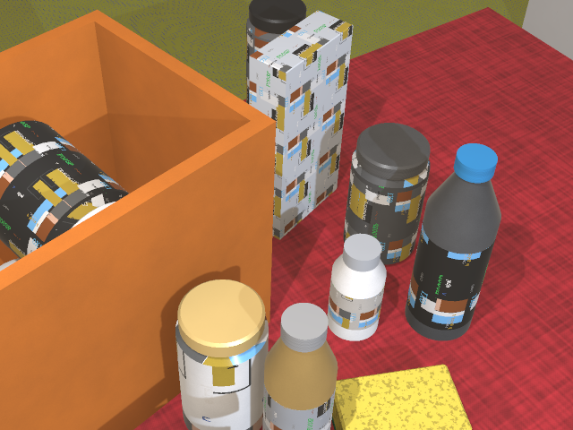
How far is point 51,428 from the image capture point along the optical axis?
57.4 cm

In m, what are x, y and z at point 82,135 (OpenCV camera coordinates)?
(-0.173, -0.067, 0.723)

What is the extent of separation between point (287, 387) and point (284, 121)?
24.6 centimetres

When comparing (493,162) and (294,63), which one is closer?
(493,162)

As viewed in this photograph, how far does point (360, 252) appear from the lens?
0.673 metres

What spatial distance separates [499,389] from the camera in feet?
2.282

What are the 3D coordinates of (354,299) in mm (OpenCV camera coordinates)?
(55, 69, 688)

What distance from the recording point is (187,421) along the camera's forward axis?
0.645m

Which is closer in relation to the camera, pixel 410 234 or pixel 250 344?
pixel 250 344

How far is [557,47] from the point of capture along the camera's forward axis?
241.3cm

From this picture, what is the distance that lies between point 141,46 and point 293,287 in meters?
0.257

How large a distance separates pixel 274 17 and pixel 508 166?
0.295 meters

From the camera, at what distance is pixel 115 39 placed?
658 mm

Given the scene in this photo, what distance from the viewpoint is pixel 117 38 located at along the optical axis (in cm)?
65.5

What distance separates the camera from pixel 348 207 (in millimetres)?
768

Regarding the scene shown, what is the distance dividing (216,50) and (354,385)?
6.139 feet
